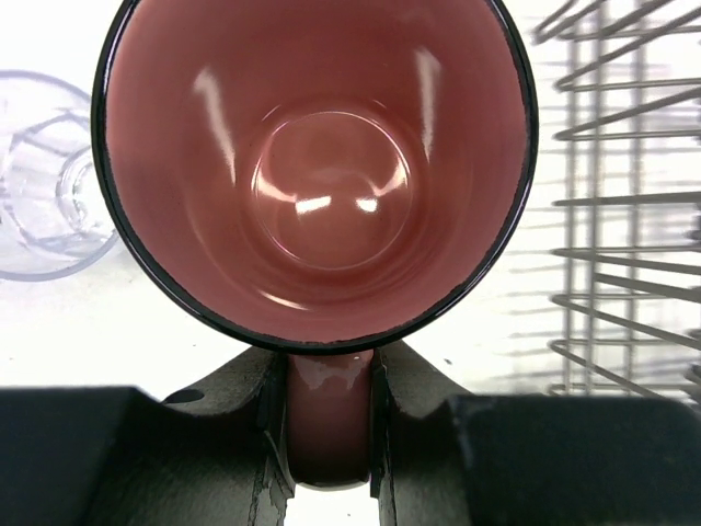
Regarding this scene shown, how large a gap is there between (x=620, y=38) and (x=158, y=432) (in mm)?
364

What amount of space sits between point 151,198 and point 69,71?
0.725ft

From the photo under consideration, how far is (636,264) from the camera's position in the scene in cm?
30.2

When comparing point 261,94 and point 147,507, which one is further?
point 261,94

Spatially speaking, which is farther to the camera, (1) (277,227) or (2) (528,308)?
(2) (528,308)

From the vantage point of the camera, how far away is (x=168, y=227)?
0.096m

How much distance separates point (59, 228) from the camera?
25.2 cm

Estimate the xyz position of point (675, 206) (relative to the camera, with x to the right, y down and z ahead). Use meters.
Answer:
(0.231, -0.044, 0.307)

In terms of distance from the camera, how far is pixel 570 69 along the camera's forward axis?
11.31 inches

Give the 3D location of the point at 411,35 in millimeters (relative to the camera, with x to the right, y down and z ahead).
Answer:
(12, -53, 98)

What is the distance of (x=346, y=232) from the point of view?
14.0cm

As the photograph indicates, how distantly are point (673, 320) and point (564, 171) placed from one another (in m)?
0.142

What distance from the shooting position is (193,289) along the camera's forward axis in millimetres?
88

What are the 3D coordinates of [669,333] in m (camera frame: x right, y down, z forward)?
(0.227, 0.049, 0.307)

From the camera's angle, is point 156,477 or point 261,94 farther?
point 261,94

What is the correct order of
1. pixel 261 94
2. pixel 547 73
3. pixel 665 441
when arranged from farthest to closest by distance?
pixel 547 73 > pixel 261 94 > pixel 665 441

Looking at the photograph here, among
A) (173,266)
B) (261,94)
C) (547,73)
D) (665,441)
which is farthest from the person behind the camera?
(547,73)

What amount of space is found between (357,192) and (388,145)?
0.70 inches

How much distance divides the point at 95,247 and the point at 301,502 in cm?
21.1

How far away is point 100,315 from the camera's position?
0.851ft

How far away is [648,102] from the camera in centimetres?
29.7

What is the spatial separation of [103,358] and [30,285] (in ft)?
0.200

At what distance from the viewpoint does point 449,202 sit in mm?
114
